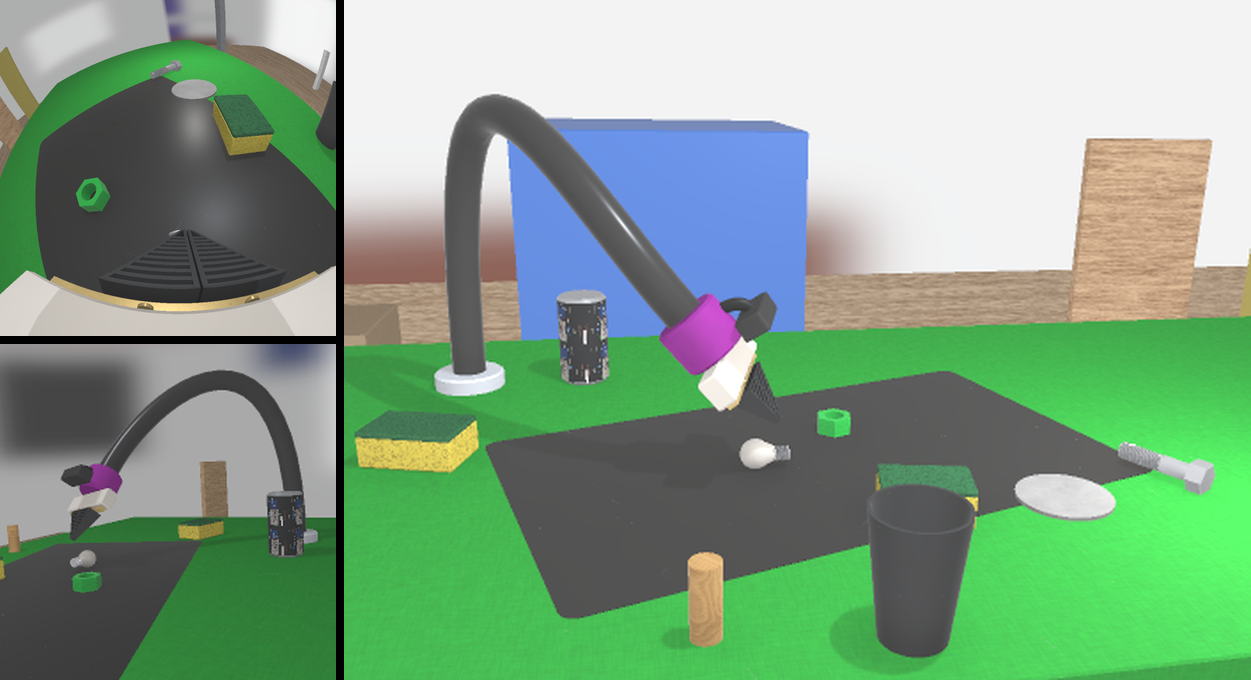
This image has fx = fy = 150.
### What's the depth to the nut at pixel column 88, row 191?
A: 190 millimetres
B: 134 millimetres
A

### Distance of the sponge at pixel column 242, row 124 from the lens?
A: 98 millimetres
B: 33 millimetres
C: 170 millimetres
D: 57 millimetres
C

### Which would the camera see as farther away: the coaster at pixel column 194, row 89 or the bolt at pixel column 173, row 66?
A: the coaster
B: the bolt
B

